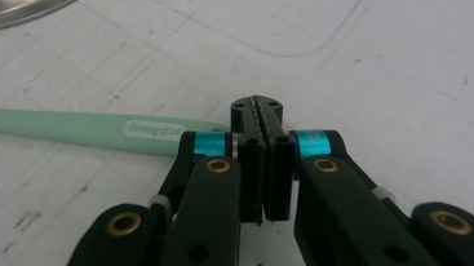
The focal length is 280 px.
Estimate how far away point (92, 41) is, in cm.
14.0
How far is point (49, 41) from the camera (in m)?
0.140
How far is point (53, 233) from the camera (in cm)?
9.7
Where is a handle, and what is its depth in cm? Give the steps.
Location: (80, 127)
Opposite edges: (87, 145), (90, 113)
Apparent size = √((90 − 87)² + (145 − 113)²) = 32 px
Actual size ≈ 1.3 cm
Distance from the camera = focal length × actual size / apparent size = 280 × 1.3 / 32 = 11.4 cm
